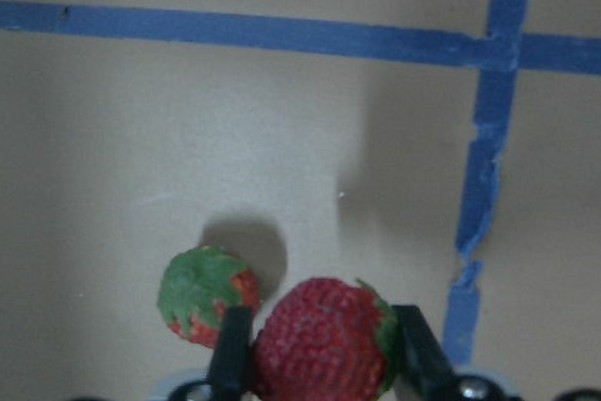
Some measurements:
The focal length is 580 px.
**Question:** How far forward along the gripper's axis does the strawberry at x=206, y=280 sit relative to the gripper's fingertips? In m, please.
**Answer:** around 0.016 m

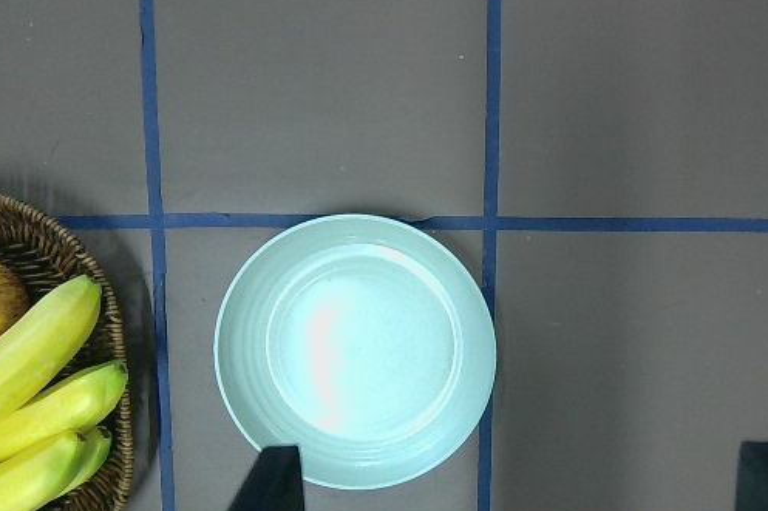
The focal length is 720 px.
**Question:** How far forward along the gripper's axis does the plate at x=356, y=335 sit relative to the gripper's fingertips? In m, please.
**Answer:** around 0.353 m

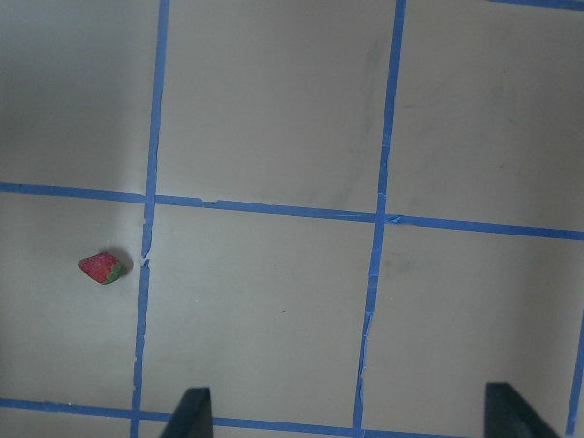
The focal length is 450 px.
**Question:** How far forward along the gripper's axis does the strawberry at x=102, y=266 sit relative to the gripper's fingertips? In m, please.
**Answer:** around 0.288 m

